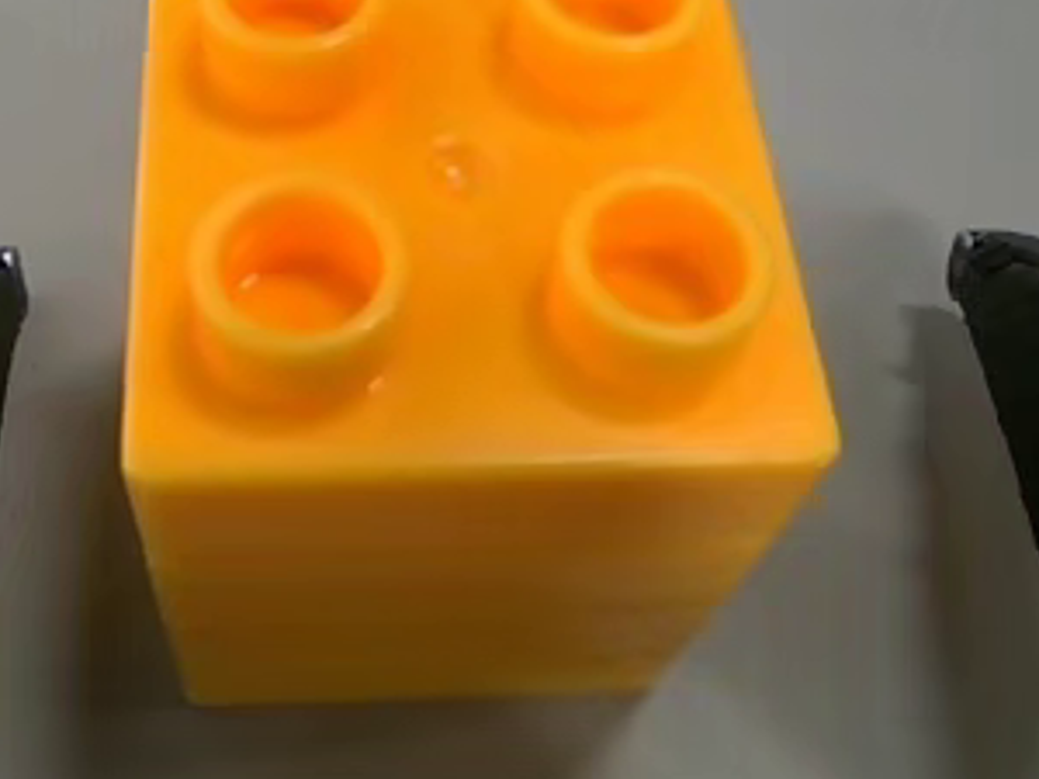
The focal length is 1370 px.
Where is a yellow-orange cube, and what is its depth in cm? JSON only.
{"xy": [465, 309], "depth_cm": 6.8}
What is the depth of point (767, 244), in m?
0.066
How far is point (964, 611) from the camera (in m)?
0.095
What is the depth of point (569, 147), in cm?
7.4
